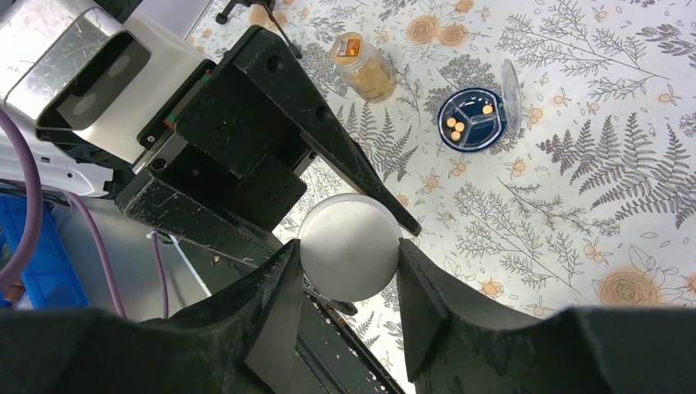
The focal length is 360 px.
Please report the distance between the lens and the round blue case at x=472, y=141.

39.4 cm.

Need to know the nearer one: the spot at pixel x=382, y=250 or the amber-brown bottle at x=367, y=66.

The spot at pixel x=382, y=250.

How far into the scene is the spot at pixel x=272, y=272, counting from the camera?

10.3 cm.

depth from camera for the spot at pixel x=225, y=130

16.9 cm.

